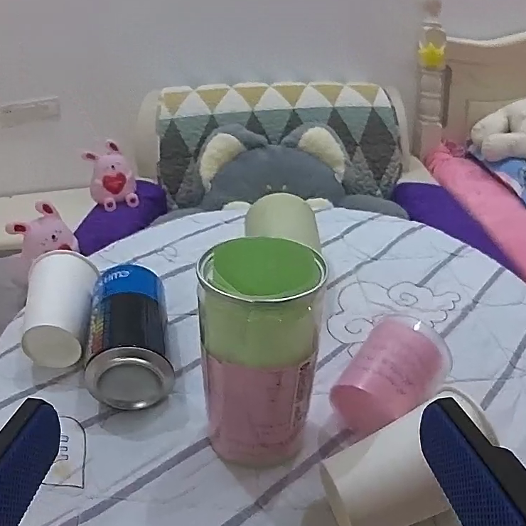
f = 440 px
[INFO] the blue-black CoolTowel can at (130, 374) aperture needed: 6cm.
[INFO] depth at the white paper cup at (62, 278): 36cm.
